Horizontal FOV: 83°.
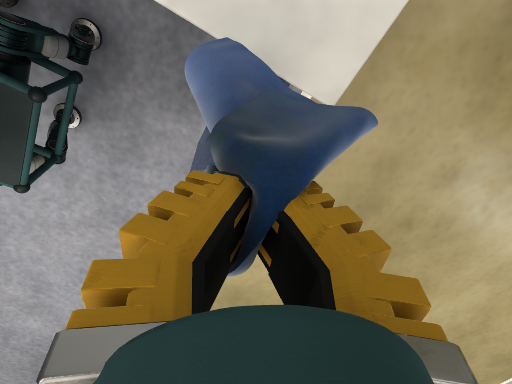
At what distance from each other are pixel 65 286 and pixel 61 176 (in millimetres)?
758

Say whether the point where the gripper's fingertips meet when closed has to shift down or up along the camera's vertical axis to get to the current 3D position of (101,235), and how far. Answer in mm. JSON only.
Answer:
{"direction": "down", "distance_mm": 209}

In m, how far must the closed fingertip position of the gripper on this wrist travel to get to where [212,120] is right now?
0.061

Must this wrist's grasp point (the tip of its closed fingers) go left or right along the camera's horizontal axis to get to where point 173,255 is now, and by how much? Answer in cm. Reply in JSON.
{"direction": "left", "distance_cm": 1.9}

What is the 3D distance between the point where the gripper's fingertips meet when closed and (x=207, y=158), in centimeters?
52.2

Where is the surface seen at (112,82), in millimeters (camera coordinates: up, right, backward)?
(405, -531, -1073)

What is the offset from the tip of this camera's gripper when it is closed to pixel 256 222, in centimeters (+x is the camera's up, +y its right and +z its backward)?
(0.1, 0.2, 1.6)

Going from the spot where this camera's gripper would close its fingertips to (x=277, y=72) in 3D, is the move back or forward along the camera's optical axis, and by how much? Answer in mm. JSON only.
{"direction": "forward", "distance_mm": 161}

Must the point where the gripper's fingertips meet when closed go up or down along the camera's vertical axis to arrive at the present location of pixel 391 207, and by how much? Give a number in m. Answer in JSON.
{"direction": "down", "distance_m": 0.067}

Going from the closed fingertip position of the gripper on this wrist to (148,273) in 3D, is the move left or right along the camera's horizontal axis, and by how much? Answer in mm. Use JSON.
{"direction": "left", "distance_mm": 23}

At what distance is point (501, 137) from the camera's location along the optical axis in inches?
50.11

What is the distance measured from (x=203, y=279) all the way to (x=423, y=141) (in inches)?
56.19

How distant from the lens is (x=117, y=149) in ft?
3.997

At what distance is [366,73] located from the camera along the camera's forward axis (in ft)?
3.605

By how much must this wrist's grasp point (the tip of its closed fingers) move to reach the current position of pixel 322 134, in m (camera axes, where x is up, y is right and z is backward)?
(0.036, 0.030, -0.005)

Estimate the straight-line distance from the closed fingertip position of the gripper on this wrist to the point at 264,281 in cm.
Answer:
168.3

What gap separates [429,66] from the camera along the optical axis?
43.13 inches

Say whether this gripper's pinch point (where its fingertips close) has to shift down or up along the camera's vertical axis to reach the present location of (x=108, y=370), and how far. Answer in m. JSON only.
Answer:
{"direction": "down", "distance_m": 0.017}

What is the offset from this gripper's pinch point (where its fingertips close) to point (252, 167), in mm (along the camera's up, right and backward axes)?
(21, 1, 9)

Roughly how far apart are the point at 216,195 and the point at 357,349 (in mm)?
68
